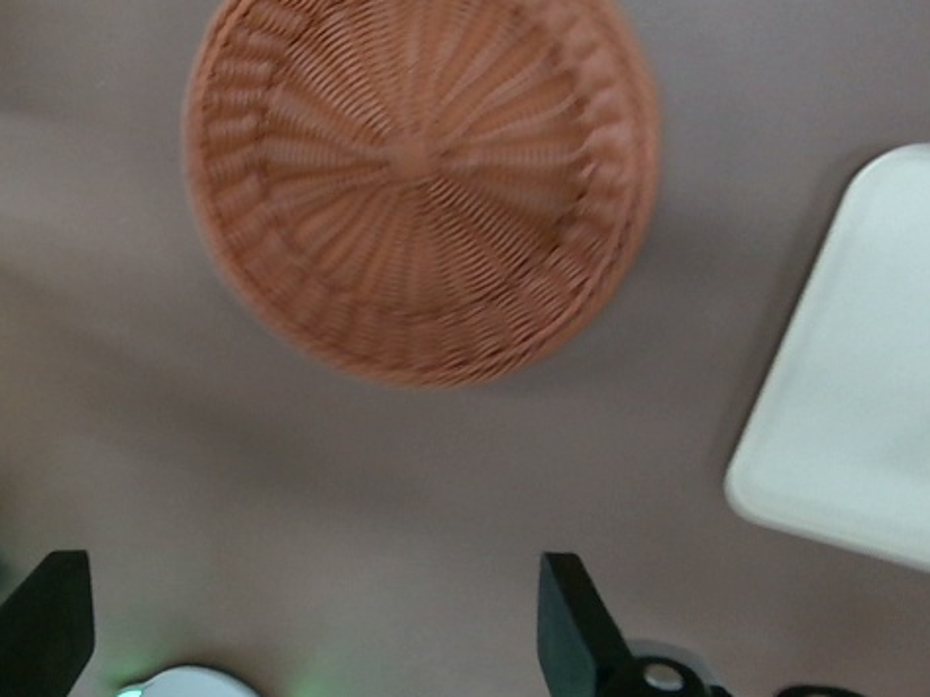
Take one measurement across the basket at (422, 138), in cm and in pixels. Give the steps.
Actual size ≈ 29.0 cm
Edges: (185, 144), (658, 144)
Size in pixels = 658 − 185 = 473 px
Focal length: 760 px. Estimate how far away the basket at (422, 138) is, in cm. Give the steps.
Depth = focal length × actual size / size in pixels = 760 × 29.0 / 473 = 46.6 cm
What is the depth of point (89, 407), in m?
0.65
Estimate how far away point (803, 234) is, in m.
0.48
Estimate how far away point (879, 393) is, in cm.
49.7
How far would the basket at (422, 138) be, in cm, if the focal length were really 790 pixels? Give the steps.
Depth = focal length × actual size / size in pixels = 790 × 29.0 / 473 = 48.4 cm
